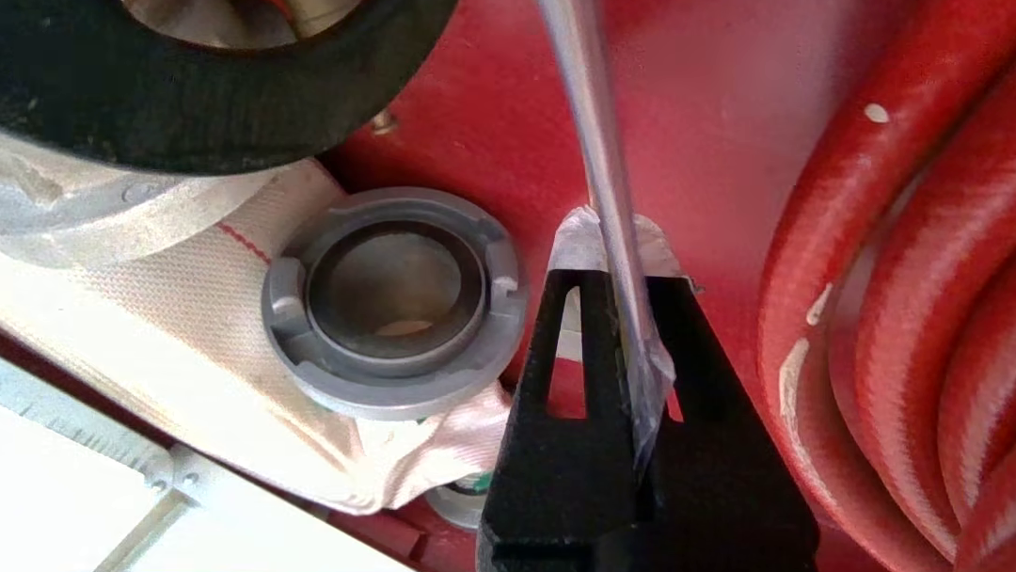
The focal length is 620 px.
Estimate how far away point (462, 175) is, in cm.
27.5
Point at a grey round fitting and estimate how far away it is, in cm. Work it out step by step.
Pixel: (393, 287)
Endpoints: (272, 344), (518, 264)
Span in pixels = sqrt((518 - 272)**2 + (344 - 264)**2) = 259 px
Physical span ~ 10.2 cm
Distance from the camera = focal length * physical span / span in pixels = 620 * 10.2 / 259 = 24.4 cm
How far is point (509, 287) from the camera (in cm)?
25.7
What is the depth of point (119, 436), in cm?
38.6
